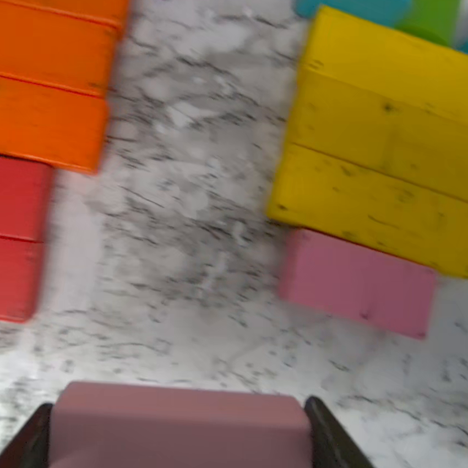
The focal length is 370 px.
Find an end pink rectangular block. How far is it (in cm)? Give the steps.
Location: (340, 277)
Edges: (285, 261), (430, 304)
Apparent span = √((430 − 285)² + (304 − 261)²) = 151 px
Real span ≈ 6.2 cm
Depth = focal length × real span ÷ apparent span = 370 × 6.2 ÷ 151 = 15.2 cm
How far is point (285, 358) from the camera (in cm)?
16.4
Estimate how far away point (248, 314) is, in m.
0.165
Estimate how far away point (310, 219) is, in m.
0.154
